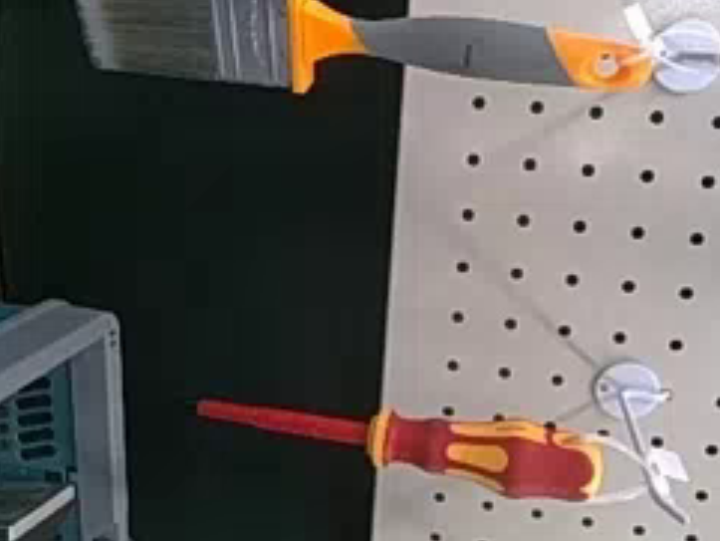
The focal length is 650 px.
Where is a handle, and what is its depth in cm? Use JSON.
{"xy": [530, 461], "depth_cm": 27.4}
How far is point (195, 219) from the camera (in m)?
0.39
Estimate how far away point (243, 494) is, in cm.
43.7
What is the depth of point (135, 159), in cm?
39.1
